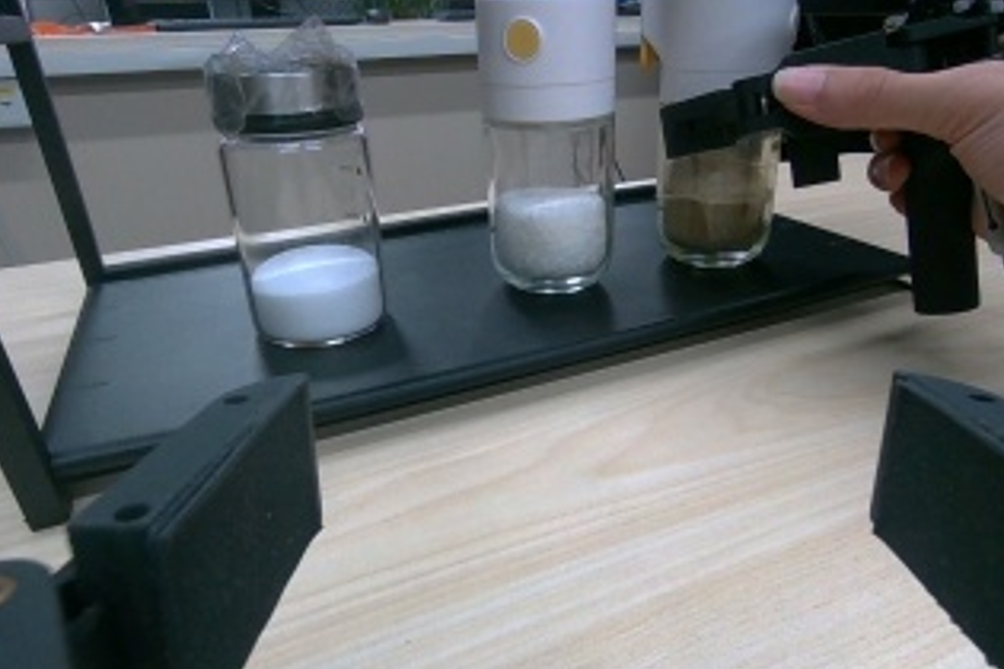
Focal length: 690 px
| the small jar at pixel 298,157 breadth | 5.2 cm |
| est. length of the small jar at pixel 298,157 | 10.3 cm |
| sensor-to-small jar at pixel 298,157 distance | 25.2 cm |
